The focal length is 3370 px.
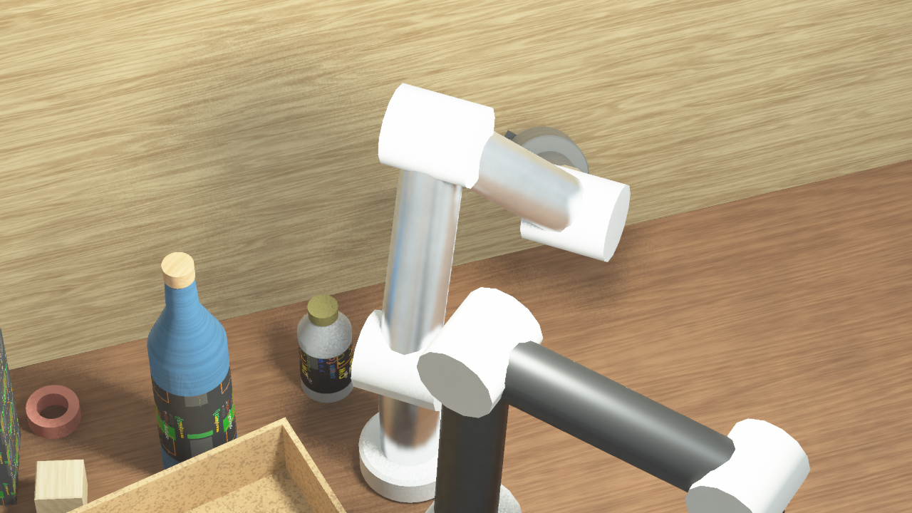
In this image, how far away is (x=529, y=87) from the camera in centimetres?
367.4

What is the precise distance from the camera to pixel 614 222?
10.530ft

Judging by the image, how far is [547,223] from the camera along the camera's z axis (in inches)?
125.39

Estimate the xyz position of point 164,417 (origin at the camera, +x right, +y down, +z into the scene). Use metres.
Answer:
(-0.281, 0.155, 3.243)

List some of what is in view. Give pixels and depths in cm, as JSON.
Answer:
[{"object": "bottle", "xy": [325, 350], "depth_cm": 331.6}]

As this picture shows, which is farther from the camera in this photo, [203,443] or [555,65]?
[555,65]

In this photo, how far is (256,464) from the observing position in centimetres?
329.7

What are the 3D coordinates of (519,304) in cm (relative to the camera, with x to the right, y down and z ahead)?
(5.5, 4.2, 291.7)

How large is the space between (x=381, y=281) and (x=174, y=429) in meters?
0.649

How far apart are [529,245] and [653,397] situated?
0.536 m

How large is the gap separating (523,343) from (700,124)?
0.946 m

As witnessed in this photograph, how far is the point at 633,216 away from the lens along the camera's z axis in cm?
389.6

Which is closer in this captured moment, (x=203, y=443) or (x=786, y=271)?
(x=203, y=443)

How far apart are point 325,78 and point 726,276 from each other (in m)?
0.475

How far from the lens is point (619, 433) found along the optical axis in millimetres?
2895

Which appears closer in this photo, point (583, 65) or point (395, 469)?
point (395, 469)

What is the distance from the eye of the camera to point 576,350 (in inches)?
134.62

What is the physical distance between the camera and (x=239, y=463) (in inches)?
129.19
